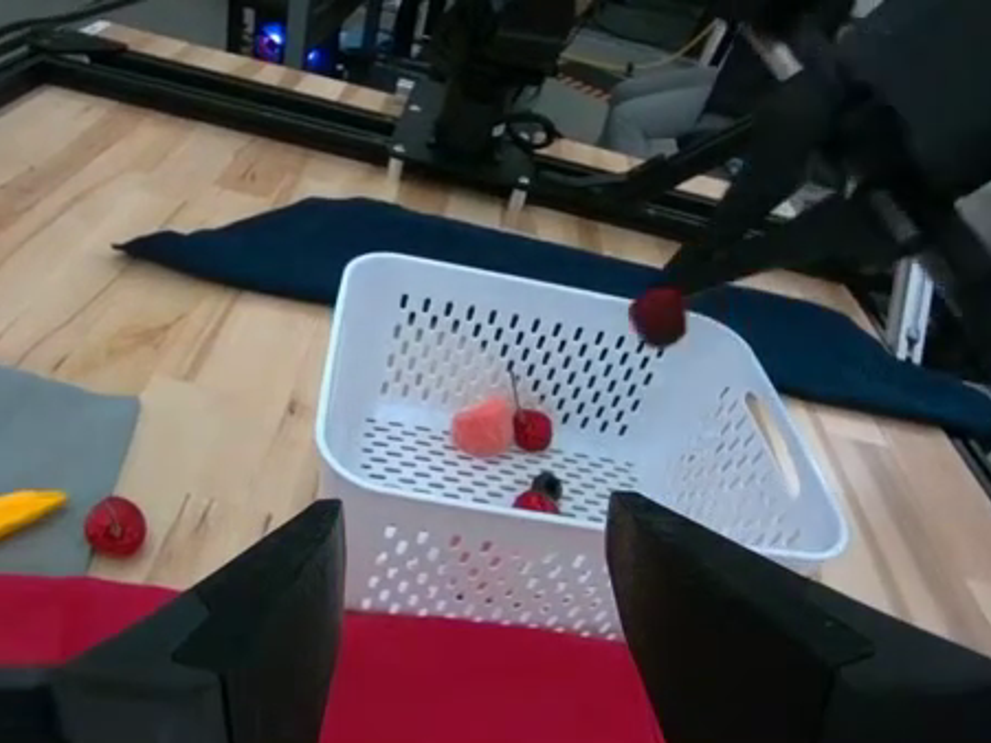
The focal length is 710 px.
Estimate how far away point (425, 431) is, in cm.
37.5
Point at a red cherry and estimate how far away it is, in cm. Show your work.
Position in the image: (115, 526)
Edges: (95, 506), (137, 548)
Size in pixels = sqrt((137 - 95)^2 + (548 - 506)^2) = 59 px
Real size ≈ 2.4 cm
Depth = focal length * real size / size in pixels = 710 * 2.4 / 59 = 28.9 cm
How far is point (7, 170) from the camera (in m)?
0.483
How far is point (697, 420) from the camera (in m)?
0.359
